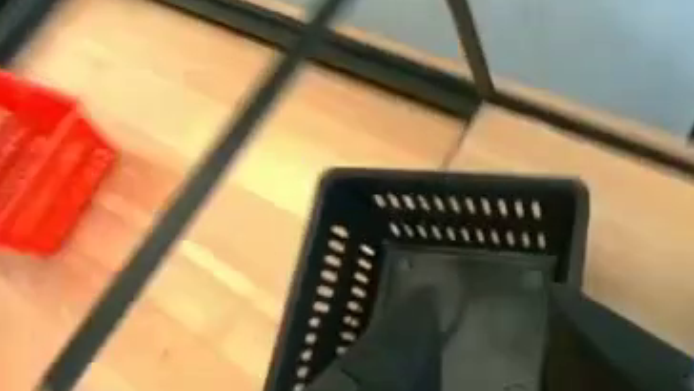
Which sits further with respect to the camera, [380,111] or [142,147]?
[142,147]

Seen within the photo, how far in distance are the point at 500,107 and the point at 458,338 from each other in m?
0.12

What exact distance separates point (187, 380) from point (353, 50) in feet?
0.72

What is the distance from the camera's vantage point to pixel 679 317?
0.819ft

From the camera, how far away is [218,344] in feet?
1.19

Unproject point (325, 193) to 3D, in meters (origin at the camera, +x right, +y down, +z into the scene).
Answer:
(-0.008, -0.001, 0.264)

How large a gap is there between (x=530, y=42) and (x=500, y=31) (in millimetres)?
81

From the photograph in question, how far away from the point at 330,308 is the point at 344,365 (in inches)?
7.83

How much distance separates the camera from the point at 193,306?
37.9cm

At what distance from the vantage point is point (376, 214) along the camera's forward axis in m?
0.28

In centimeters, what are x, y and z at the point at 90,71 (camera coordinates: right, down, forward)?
(-20.1, -9.8, 52.2)

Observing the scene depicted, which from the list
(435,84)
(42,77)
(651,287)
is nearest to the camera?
(651,287)

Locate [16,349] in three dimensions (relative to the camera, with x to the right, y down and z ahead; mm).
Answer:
(-214, 101, 428)

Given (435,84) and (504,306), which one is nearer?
(504,306)

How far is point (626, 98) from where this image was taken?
3.900ft

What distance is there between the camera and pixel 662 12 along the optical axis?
1239 millimetres

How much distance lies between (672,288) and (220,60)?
1.118 ft

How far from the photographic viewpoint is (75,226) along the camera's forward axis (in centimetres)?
45.2

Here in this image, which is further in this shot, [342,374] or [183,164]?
[183,164]

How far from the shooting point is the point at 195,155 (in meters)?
0.43

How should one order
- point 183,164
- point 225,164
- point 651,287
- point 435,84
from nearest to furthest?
point 225,164, point 651,287, point 435,84, point 183,164

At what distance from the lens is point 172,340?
375 millimetres

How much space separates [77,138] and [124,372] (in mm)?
160
